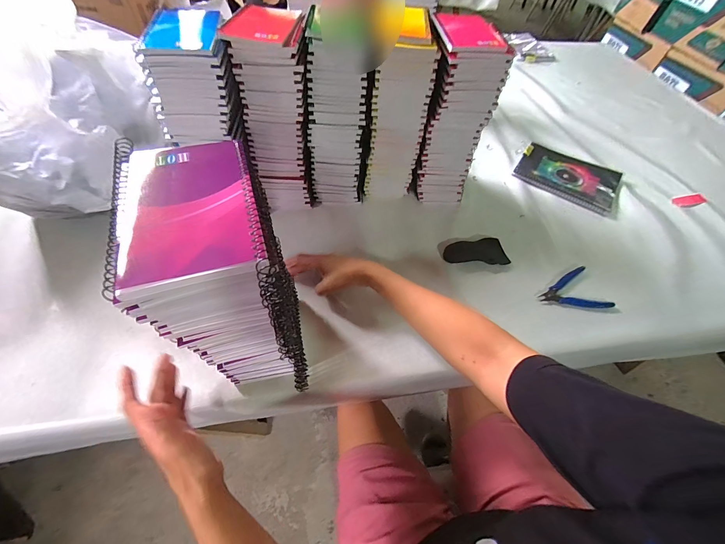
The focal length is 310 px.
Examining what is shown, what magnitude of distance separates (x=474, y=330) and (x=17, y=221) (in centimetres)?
75.0

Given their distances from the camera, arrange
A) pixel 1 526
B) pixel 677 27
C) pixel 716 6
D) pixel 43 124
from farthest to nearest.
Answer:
pixel 677 27 > pixel 716 6 > pixel 1 526 > pixel 43 124

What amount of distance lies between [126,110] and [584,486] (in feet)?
2.442

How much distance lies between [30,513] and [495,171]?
5.119 feet

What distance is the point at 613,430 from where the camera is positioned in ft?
0.674

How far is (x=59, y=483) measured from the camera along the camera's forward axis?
92.3cm

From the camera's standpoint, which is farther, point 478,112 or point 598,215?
point 598,215

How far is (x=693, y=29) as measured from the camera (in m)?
1.133

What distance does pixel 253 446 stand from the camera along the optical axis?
3.252ft

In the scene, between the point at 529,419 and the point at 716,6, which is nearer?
the point at 529,419

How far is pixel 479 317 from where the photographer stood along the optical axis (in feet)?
1.106

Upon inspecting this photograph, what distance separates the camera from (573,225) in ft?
1.989

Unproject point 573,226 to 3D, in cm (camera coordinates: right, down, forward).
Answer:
(42.0, -9.1, 60.8)

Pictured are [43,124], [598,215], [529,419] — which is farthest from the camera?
[598,215]

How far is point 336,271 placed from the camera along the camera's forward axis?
0.430 metres

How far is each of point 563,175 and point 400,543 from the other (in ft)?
2.506

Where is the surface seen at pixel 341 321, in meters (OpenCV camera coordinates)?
(-0.032, 0.075, 0.468)

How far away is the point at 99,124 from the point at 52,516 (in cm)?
114.0

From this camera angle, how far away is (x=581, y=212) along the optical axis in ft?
2.089

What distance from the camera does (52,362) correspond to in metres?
0.403

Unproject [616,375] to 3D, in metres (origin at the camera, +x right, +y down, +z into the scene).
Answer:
(0.936, 0.380, 1.127)

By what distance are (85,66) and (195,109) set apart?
0.669ft

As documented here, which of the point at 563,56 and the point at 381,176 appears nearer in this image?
the point at 381,176
